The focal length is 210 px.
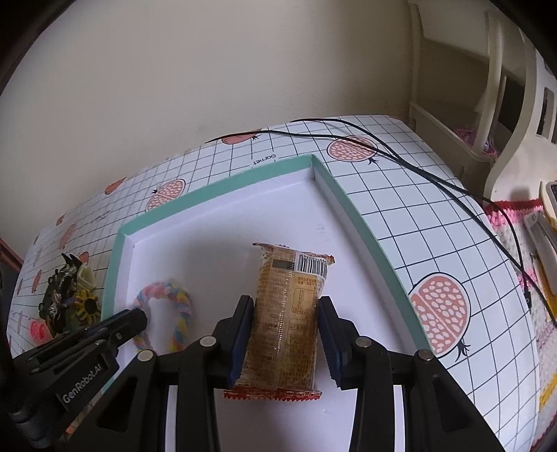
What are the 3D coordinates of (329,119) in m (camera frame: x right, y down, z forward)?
(0.073, -0.195, 0.286)

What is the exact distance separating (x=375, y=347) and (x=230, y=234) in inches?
6.07

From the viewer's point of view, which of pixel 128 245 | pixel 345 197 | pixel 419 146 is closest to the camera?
pixel 345 197

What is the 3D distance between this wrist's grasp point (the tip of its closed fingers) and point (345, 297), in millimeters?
45

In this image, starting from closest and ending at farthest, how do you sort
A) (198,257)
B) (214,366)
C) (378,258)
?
(214,366) → (378,258) → (198,257)

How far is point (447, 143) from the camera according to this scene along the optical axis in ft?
0.802

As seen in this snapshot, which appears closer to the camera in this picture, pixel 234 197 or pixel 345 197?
pixel 345 197

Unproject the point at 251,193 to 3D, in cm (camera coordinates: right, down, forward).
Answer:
(-3.1, -5.2, 21.0)

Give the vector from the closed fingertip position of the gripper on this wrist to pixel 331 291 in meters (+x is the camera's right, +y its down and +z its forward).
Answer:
(0.033, -0.004, 0.017)

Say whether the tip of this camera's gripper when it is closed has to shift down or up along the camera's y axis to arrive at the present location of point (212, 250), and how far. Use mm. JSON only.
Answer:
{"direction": "up", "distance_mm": 32}

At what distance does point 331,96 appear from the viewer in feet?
1.087

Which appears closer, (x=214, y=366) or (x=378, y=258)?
(x=214, y=366)

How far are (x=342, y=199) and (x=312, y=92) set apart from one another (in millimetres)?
298

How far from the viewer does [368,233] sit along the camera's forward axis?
13.6 cm

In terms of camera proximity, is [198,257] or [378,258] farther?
[198,257]

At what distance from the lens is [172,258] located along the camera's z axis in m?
0.189

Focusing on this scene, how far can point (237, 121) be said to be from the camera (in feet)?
1.196

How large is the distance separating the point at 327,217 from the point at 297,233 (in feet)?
0.101

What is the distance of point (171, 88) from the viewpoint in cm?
28.0

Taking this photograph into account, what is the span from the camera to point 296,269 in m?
0.119

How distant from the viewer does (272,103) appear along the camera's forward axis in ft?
1.118

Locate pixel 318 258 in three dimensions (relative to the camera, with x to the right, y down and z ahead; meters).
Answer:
(0.021, 0.008, 0.124)

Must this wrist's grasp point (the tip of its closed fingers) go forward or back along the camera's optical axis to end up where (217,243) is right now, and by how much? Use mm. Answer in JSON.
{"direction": "forward", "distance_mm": 58}

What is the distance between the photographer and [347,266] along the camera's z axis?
0.155 m

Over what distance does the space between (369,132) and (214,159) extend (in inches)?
9.06

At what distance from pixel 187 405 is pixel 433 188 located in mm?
262

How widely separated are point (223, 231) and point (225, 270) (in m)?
0.042
